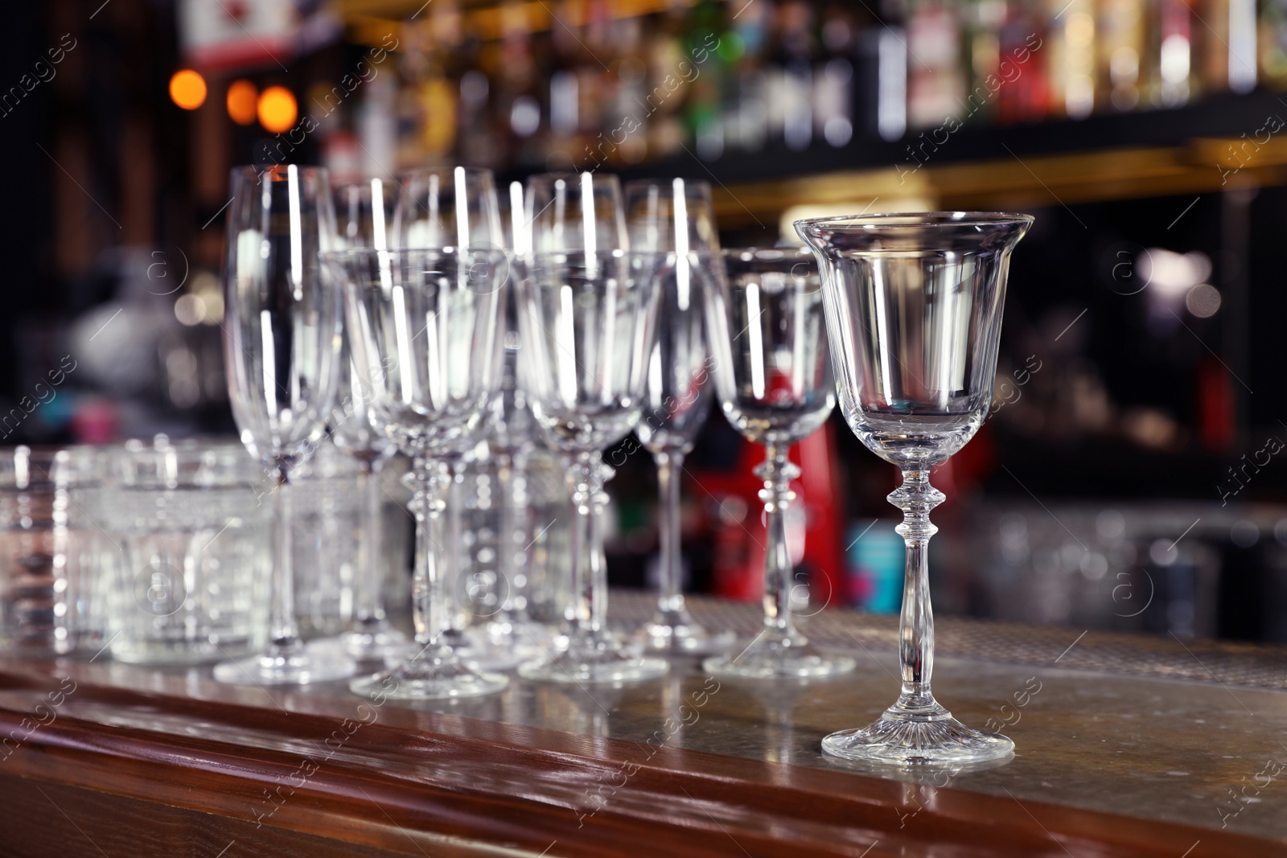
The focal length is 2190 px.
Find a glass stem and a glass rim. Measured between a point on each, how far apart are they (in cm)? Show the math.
Glass stem: at (915, 591), depth ≈ 79.9 cm
Glass rim: at (915, 219), depth ≈ 77.7 cm
Gap in the image plane ≈ 13.4 cm
Depth gap = 79.9 - 77.7 = 2.2 cm
Distance = sqrt(gap in the image plane^2 + depth gap^2) = sqrt(13.4^2 + 2.2^2) = 13.6 cm
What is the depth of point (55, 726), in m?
0.892
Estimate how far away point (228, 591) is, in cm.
105.2
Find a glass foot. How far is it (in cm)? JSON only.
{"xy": [918, 741], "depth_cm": 78.4}
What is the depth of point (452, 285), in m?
0.911
